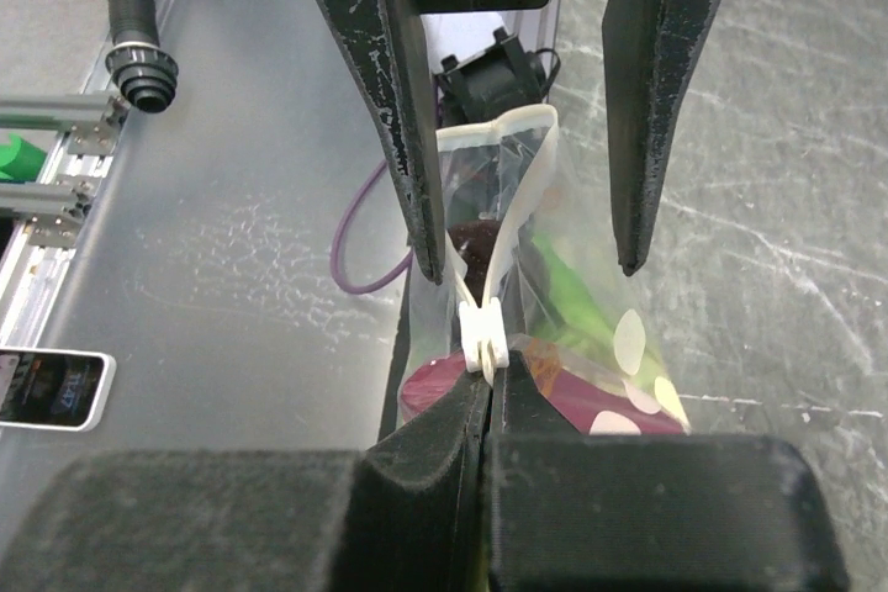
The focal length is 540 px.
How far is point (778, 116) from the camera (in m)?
0.555
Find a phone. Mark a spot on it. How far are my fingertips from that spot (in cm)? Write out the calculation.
Where the fingertips would meet: pixel (500, 361), depth ≈ 14.9 cm
Phone: pixel (45, 389), depth ≈ 52.5 cm
Forward = object depth - fingertip depth = 52.5 - 14.9 = 37.6 cm
Right of the fingertips ≈ -46.7 cm
Down from the fingertips ≈ 7.6 cm
Distance = √(forward² + right² + down²) = √(37.6² + (-46.7)² + 7.6²) = 60.4 cm
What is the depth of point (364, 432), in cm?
49.0
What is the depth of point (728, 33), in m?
0.594
